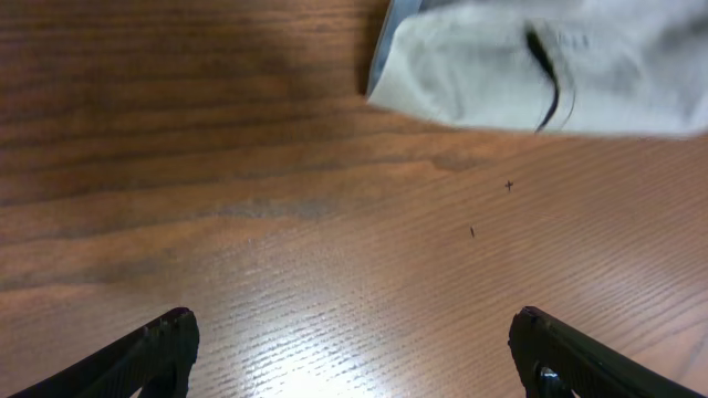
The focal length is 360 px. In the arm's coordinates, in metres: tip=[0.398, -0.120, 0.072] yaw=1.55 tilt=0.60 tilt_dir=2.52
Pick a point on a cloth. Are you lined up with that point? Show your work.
Cloth: pixel (460, 75)
Spot straight below the gripper: (293, 274)
Gap right in the image ~ 0.090 m
Gap up in the image ~ 0.107 m
Image right, in the arm's axes = (cos(yaw), sin(yaw)) = (cos(1.55), sin(1.55)) = (0.021, 1.000)
Image up, in the arm's axes = (-sin(yaw), cos(yaw)) = (-1.000, 0.021)
Move = gap right * image right + gap up * image up = 0.090 * (0.021, 1.000) + 0.107 * (-1.000, 0.021) = (-0.105, 0.092) m
New position = tip + move = (0.398, -0.120) + (-0.105, 0.092) = (0.293, -0.028) m
Distance to move = sqrt((-0.105)**2 + 0.092**2) = 0.140 m
Lined up (within 0.02 m)? 0.140 >= 0.02, so no
